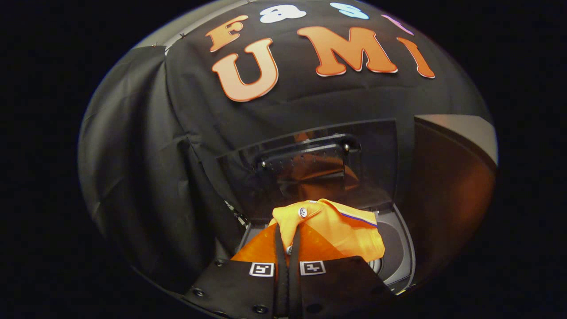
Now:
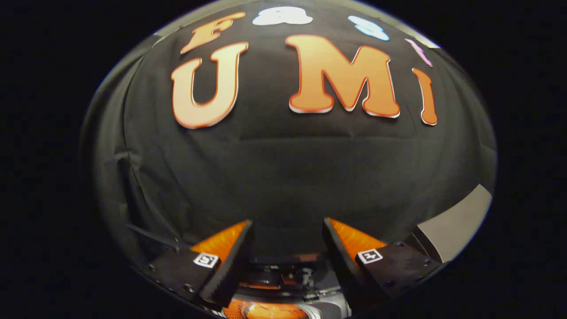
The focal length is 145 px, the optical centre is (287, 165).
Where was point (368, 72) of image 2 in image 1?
[363, 45]
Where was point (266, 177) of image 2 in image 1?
[313, 125]
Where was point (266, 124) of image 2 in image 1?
[304, 87]
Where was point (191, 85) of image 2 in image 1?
[236, 72]
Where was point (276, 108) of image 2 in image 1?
[308, 76]
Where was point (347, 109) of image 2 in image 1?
[357, 70]
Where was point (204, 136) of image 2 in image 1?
[257, 105]
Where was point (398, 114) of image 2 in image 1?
[396, 70]
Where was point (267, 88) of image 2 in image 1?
[298, 65]
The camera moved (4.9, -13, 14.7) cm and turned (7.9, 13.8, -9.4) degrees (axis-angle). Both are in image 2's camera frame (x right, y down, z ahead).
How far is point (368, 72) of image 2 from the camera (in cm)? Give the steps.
Match in image 1: (363, 45)
Lens distortion: too large to triangulate
Depth ~ 28.6 cm
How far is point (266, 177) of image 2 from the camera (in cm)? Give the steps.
Match in image 1: (313, 125)
Lens distortion: too large to triangulate
Depth ~ 40.7 cm
